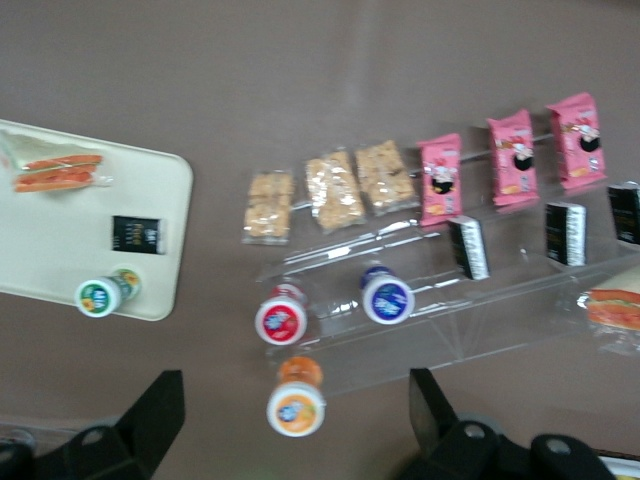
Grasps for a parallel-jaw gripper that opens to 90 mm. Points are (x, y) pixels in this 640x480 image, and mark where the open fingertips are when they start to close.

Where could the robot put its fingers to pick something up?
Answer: [[94, 270], [119, 314]]

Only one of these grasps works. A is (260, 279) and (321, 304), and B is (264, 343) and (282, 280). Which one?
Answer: B

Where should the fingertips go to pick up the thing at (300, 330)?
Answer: [[252, 305], [314, 324]]

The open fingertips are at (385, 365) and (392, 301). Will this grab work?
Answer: No

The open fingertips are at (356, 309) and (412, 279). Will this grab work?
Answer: Yes

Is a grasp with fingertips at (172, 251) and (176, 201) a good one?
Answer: No

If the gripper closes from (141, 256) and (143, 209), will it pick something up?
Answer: Yes

